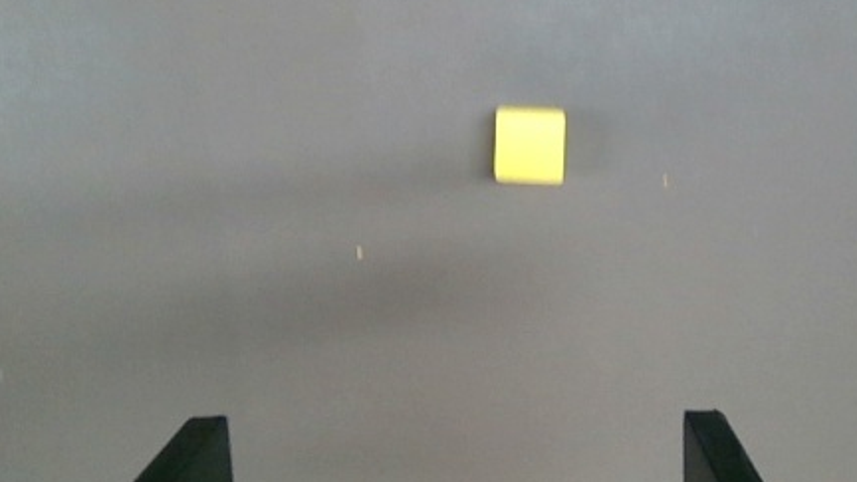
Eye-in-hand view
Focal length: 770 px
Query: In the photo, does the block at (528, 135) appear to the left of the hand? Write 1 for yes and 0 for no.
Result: 0
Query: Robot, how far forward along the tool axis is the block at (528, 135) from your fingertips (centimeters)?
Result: 39.5 cm.
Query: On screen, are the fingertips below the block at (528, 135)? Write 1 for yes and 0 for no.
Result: 1.
